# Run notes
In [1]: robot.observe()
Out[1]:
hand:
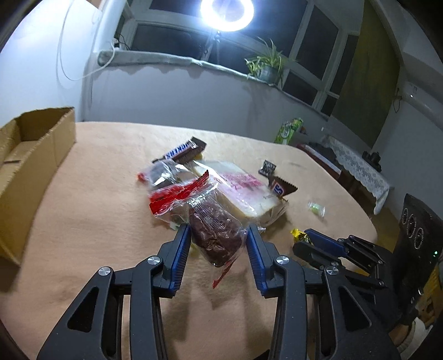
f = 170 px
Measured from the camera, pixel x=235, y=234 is 11.2 cm away.
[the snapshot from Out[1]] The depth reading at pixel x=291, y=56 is 136.0 cm.
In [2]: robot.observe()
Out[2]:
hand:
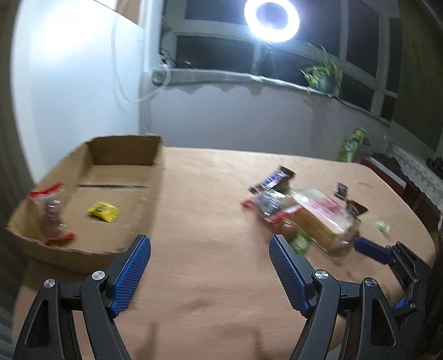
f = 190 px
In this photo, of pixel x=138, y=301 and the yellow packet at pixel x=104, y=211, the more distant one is the yellow packet at pixel x=104, y=211.
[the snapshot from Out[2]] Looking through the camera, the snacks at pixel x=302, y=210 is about 24.3 cm away.
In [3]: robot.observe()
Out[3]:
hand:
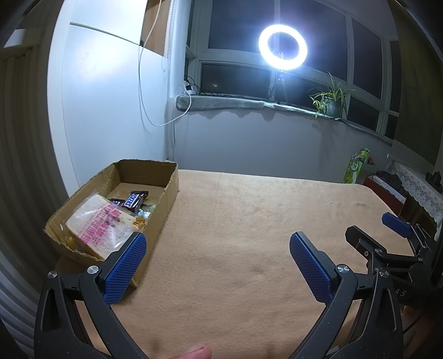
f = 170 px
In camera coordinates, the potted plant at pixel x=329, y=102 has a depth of 66.8 cm.
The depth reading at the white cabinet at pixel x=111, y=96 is 31.9 cm.
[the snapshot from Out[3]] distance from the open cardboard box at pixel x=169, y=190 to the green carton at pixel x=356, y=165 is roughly 108.4 cm
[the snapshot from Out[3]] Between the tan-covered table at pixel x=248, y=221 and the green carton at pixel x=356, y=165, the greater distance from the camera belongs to the green carton.
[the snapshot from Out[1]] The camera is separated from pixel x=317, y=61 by 143.5 cm.
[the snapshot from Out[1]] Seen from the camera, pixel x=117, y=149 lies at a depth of 24.3 cm.
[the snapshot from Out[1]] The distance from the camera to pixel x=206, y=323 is 9.9 cm.
